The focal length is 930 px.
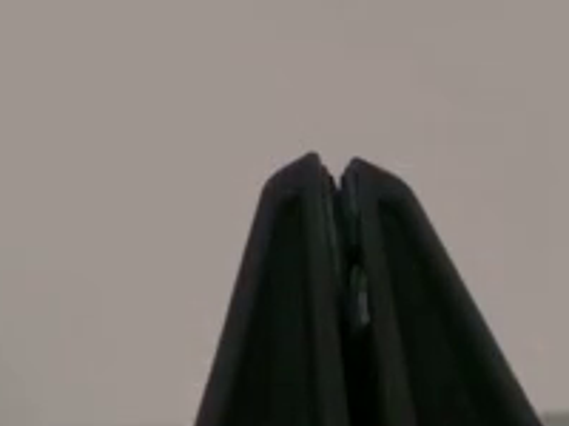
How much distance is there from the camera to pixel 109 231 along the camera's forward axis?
0.38 metres

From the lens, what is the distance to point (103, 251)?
1.234 ft

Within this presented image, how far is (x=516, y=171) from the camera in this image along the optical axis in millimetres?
419

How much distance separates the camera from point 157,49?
1.520 feet

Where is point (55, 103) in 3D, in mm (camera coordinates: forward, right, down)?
(434, -108, -51)

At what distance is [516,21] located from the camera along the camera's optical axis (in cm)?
49.3

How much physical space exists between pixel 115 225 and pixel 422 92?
0.16m

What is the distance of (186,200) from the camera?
0.40 meters

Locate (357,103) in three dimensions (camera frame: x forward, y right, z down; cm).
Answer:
(44.2, 3.4, -5.2)

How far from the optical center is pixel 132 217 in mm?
389

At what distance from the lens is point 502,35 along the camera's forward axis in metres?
0.48

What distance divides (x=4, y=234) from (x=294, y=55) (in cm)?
17.1

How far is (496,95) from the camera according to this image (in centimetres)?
45.2

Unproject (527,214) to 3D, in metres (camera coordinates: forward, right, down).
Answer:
(0.402, 0.104, 0.001)
